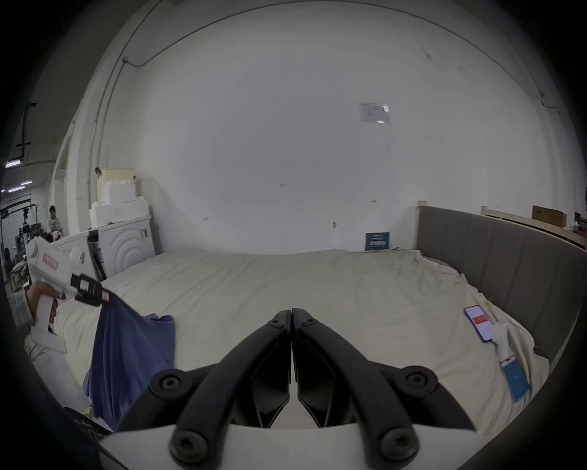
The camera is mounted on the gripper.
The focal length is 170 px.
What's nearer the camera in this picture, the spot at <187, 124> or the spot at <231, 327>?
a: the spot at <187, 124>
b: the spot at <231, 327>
b
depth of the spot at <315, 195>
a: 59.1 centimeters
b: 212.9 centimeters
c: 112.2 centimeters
c
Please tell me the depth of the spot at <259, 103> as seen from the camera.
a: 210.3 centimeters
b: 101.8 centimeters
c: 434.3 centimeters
b
